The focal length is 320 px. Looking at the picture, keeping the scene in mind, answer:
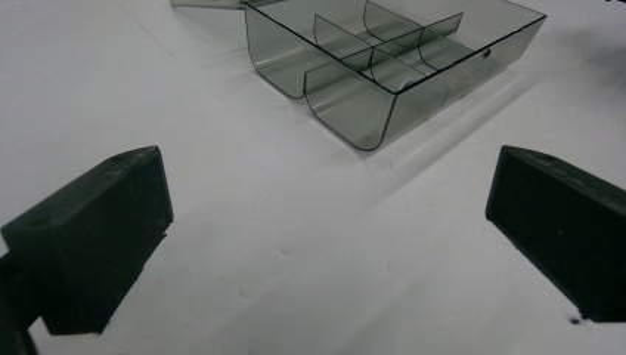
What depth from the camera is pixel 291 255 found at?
0.14m

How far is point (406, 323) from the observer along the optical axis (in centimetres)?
12.5

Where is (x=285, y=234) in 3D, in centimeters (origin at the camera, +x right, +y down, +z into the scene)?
(-1.2, 2.6, 14.5)

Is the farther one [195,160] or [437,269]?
[195,160]

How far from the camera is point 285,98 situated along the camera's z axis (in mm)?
212

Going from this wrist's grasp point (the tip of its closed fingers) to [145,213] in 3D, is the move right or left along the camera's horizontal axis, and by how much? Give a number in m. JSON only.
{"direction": "left", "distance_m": 0.042}

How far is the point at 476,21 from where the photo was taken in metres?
0.27

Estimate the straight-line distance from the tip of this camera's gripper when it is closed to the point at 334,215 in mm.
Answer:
52

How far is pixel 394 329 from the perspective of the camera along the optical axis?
0.405 feet

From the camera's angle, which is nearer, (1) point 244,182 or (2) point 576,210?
(2) point 576,210

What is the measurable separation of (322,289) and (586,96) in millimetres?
269

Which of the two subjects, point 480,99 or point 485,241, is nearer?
point 485,241

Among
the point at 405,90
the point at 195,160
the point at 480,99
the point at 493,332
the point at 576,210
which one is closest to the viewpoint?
the point at 576,210

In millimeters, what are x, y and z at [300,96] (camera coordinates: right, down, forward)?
(-8, -51, 204)

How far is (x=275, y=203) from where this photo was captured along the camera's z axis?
15.6 centimetres

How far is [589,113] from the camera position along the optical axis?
0.780 feet

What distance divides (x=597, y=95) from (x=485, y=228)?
0.19 metres

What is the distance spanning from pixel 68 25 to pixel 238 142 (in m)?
0.19

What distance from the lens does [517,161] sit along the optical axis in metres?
0.07

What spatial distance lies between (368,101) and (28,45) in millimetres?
242

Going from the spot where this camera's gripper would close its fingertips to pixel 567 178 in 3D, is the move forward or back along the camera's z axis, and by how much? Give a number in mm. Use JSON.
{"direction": "back", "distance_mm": 42}

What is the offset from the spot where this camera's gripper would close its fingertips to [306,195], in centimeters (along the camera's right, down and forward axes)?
(-0.8, 1.4, 5.3)

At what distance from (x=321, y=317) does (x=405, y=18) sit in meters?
0.27

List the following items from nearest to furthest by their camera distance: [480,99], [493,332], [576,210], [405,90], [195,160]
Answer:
[576,210] < [493,332] < [405,90] < [195,160] < [480,99]

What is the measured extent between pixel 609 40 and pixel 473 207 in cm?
32.0

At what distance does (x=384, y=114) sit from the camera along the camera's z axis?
15.6 centimetres

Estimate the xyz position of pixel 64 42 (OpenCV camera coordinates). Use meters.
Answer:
(-0.181, -0.098, 0.231)
